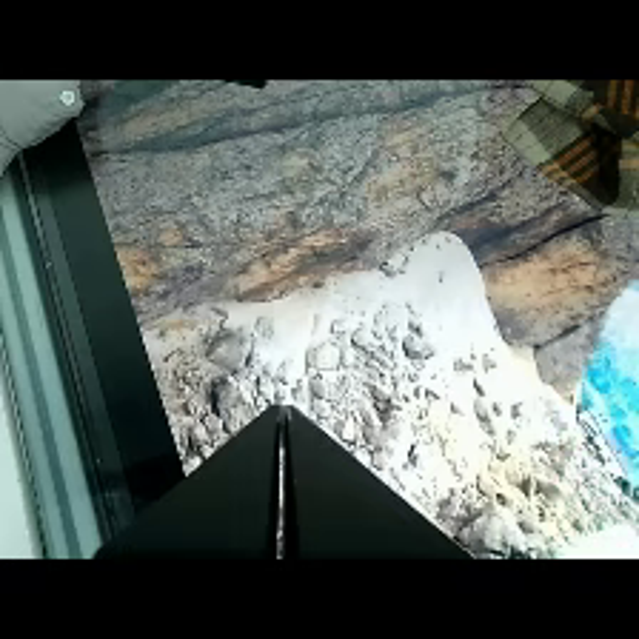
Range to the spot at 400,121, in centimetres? Maybe 58.3 centimetres.
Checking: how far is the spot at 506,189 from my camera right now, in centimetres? Its depth is about 53.5 centimetres.
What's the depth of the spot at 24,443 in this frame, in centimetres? I'd estimate 49.1 centimetres.
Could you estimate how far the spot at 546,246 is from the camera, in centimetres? About 50.8 centimetres.
